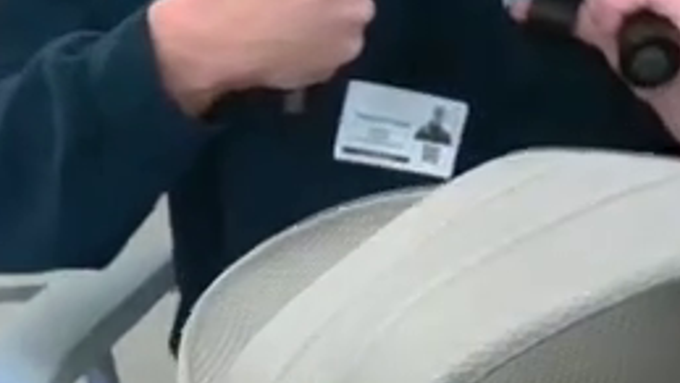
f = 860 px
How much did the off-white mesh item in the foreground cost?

I can't tell its price from the photo.

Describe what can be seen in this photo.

Someone in dark navy clothing is seen close up, with a hand near the top and a white ID card against the dark fabric. A large off-white, curved item with mesh and stitched lines fills the lower right. Part of another hand and a black cylindrical object are at the top right.

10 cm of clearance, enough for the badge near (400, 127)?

yes

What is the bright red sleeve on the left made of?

The sleeve on the left is dark navy, not bright red, and I can't tell what it's made of.

